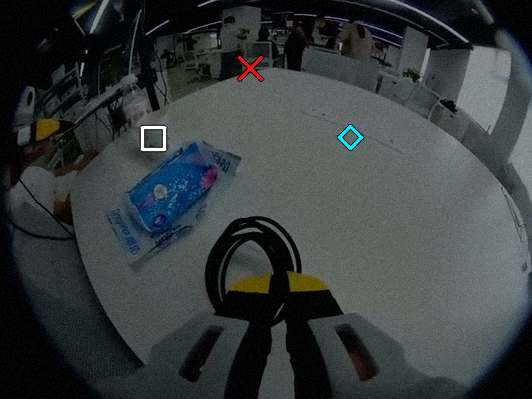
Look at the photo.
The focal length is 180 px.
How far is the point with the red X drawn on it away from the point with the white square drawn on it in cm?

300.0 centimeters.

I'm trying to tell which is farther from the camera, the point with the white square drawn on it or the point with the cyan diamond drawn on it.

The point with the cyan diamond drawn on it.

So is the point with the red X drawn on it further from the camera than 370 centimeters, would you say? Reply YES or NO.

NO.

